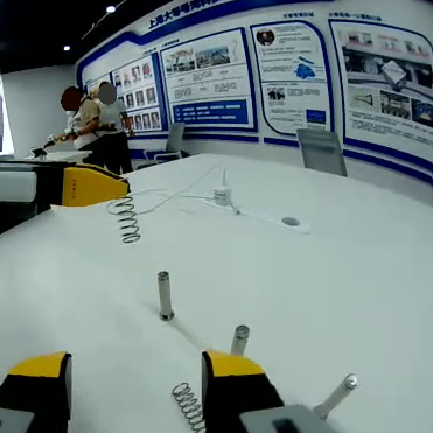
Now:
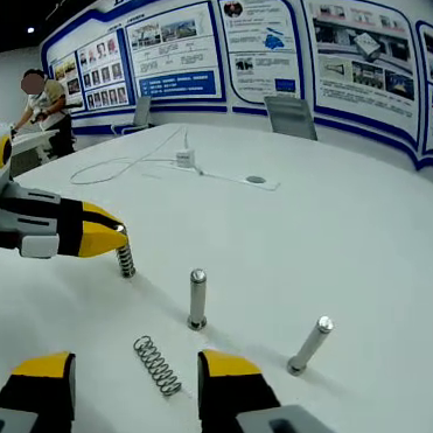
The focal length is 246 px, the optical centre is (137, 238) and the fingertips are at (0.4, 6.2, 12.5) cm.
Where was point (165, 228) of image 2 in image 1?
[204, 271]
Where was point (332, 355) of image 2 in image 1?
[356, 409]
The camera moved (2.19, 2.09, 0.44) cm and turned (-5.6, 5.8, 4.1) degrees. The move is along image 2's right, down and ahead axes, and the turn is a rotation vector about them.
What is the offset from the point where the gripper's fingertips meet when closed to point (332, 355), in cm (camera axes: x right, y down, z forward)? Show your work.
Match in image 1: (356, 409)
Lens distortion: too large to triangulate
Depth ≈ 13.8 cm
Right of the camera ≈ 16.1 cm
Down from the camera ≈ 9.7 cm
Offset = (right, down, depth) − fingertips = (16.1, 9.7, 13.8) − (0.4, 6.2, 12.5) = (15.7, 3.5, 1.3) cm
Would the fingertips close on that exact spot? no
